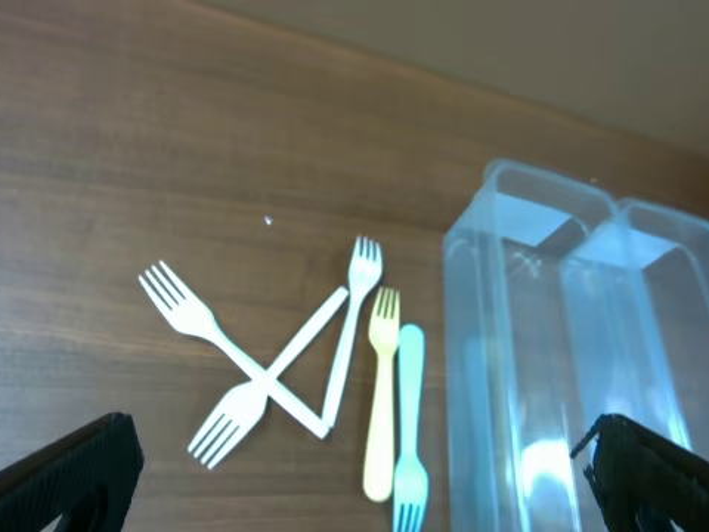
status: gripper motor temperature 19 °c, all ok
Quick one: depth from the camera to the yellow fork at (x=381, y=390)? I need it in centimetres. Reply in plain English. Looking through the camera, the yellow fork at (x=381, y=390) is about 36.2 centimetres away.
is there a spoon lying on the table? no, there's no spoon on the table.
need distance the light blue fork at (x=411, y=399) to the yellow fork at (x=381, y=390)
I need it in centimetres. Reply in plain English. The vector from the light blue fork at (x=411, y=399) to the yellow fork at (x=381, y=390) has a length of 2.6 centimetres.
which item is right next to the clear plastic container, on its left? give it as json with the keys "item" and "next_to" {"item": "light blue fork", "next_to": "clear plastic container"}
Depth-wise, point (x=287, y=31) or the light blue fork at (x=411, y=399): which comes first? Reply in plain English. Measured from the camera, the closer of point (x=287, y=31) and the light blue fork at (x=411, y=399) is the light blue fork at (x=411, y=399).
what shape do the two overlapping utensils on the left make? an x shape
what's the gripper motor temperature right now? the gripper motor is at 19 °c.
